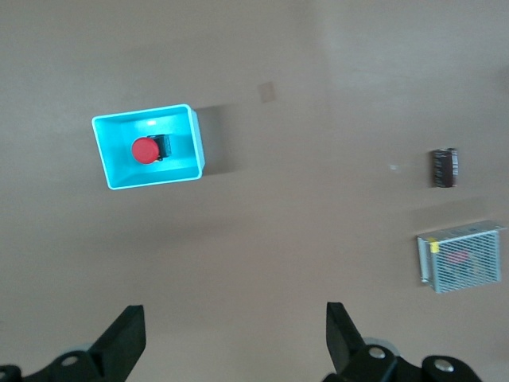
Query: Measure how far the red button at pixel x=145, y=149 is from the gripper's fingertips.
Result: Roughly 0.337 meters.
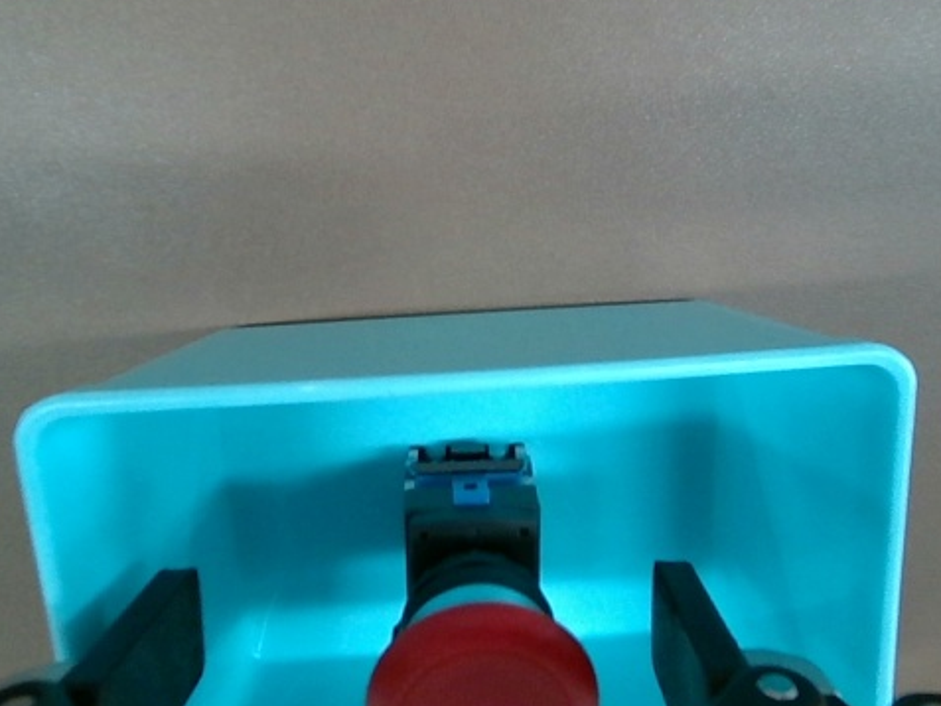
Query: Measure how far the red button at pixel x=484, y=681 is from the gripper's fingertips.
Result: Roughly 0.046 meters.
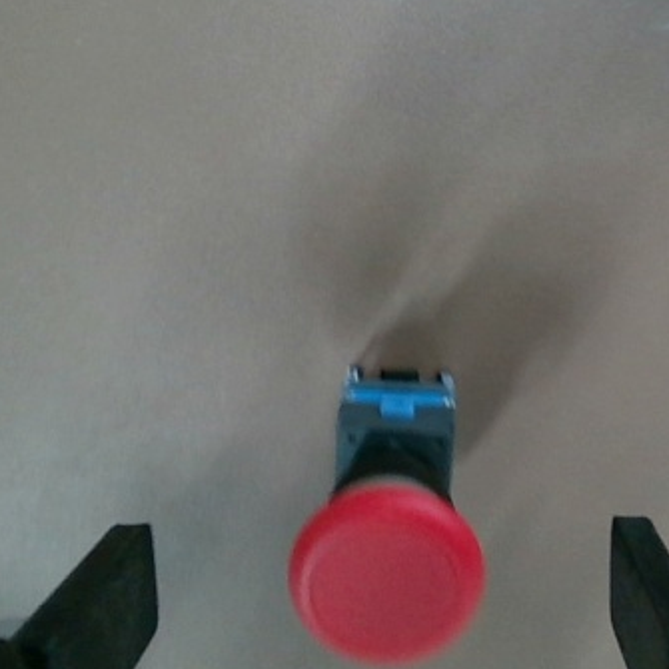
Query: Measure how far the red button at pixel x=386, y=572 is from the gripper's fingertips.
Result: Roughly 0.014 meters.
